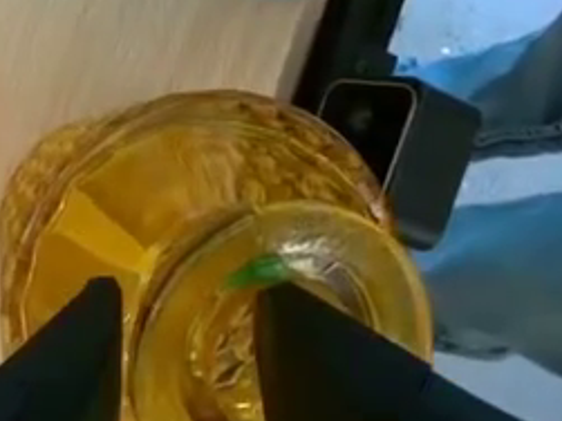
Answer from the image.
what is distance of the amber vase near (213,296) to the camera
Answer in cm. The estimated depth of the amber vase near (213,296) from the camera is 10.4 centimeters.
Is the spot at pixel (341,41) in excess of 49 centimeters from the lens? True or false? False
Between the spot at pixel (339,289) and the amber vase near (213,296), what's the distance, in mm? The distance of the spot at pixel (339,289) from the amber vase near (213,296) is about 20 millimeters.
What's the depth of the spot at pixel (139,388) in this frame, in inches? The range from the camera to the spot at pixel (139,388) is 3.9 inches.
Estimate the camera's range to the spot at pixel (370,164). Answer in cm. The z-distance from the camera to the spot at pixel (370,164) is 22.3 centimeters.
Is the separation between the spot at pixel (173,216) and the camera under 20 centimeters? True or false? True
